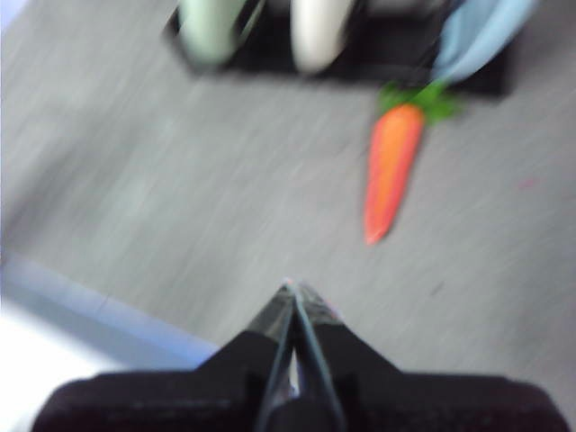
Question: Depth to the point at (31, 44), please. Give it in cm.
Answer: About 72.6 cm.

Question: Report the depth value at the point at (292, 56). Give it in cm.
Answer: It's about 50.5 cm away.

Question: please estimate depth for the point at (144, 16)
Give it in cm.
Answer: Depth: 66.1 cm.

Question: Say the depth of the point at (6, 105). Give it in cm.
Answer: The depth is 66.2 cm.

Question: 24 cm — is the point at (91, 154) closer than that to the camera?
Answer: Nope

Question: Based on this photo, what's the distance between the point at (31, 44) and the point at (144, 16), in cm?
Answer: Just about 23.6 cm.

